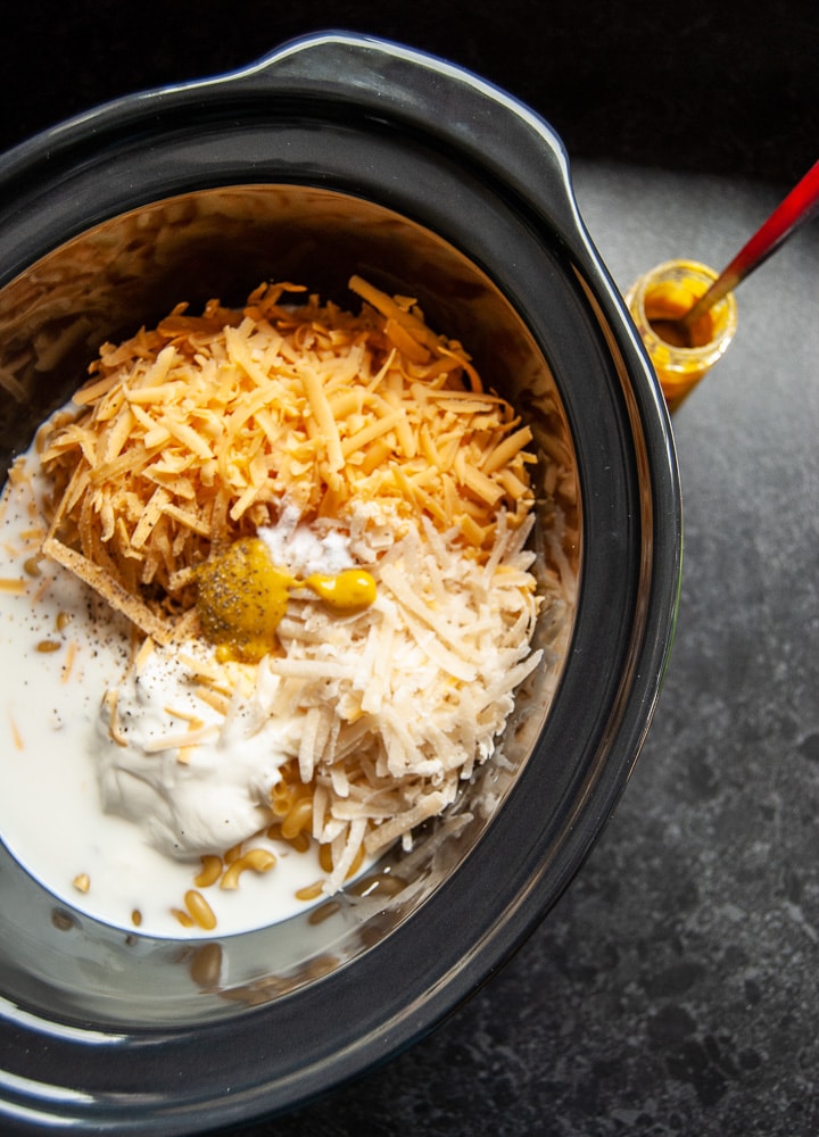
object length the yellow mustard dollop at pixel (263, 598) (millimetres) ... 65
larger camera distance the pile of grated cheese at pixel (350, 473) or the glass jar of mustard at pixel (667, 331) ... glass jar of mustard
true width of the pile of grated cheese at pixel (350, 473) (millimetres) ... 151
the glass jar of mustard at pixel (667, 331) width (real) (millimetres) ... 54
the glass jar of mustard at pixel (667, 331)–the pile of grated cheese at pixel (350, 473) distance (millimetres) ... 163
